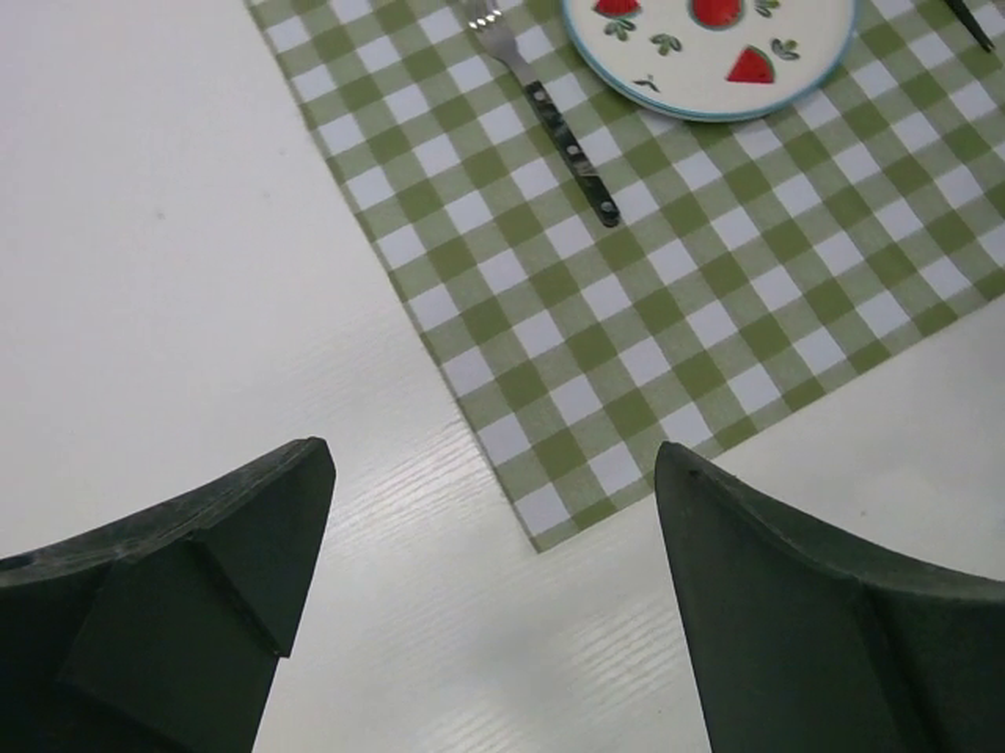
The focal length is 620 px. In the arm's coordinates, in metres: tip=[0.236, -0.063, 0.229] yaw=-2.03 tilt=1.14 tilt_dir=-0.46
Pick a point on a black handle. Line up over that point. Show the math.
Black handle: at (577, 160)
Spot straight below the gripper: (506, 500)
Gap right in the image ≈ 0.045 m
Gap up in the image ≈ 0.221 m
Image right, in the arm's axes = (cos(yaw), sin(yaw)) = (cos(-2.03), sin(-2.03)) = (-0.443, -0.896)
Image up, in the arm's axes = (-sin(yaw), cos(yaw)) = (0.896, -0.443)
Move = gap right × image right + gap up × image up = 0.045 × (-0.443, -0.896) + 0.221 × (0.896, -0.443) = (0.178, -0.138) m
Goal = tip + move = (0.236, -0.063) + (0.178, -0.138) = (0.414, -0.201) m
Distance to move = √(0.178² + (-0.138)²) = 0.225 m
Lined up to begin with (within 0.02 m)? 0.225 ≥ 0.02, so no
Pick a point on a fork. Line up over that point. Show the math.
Fork: at (497, 38)
Spot straight below the gripper: (506, 500)
Gap right in the image ≈ -0.010 m
Gap up in the image ≈ 0.324 m
Image right, in the arm's axes = (cos(yaw), sin(yaw)) = (cos(-2.03), sin(-2.03)) = (-0.443, -0.896)
Image up, in the arm's axes = (-sin(yaw), cos(yaw)) = (0.896, -0.443)
Move = gap right × image right + gap up × image up = -0.010 × (-0.443, -0.896) + 0.324 × (0.896, -0.443) = (0.295, -0.135) m
Goal = tip + move = (0.236, -0.063) + (0.295, -0.135) = (0.531, -0.198) m
Distance to move = √(0.295² + (-0.135)²) = 0.324 m
Lined up to begin with (within 0.02 m)? 0.324 ≥ 0.02, so no
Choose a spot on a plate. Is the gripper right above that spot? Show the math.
Plate: at (693, 58)
Spot straight below the gripper: (506, 500)
Gap right in the image ≈ 0.128 m
Gap up in the image ≈ 0.303 m
Image right, in the arm's axes = (cos(yaw), sin(yaw)) = (cos(-2.03), sin(-2.03)) = (-0.443, -0.896)
Image up, in the arm's axes = (-sin(yaw), cos(yaw)) = (0.896, -0.443)
Move = gap right × image right + gap up × image up = 0.128 × (-0.443, -0.896) + 0.303 × (0.896, -0.443) = (0.215, -0.249) m
Goal = tip + move = (0.236, -0.063) + (0.215, -0.249) = (0.451, -0.312) m
Distance to move = √(0.215² + (-0.249)²) = 0.329 m
Lined up (within 0.02 m)? 0.329 ≥ 0.02, so no
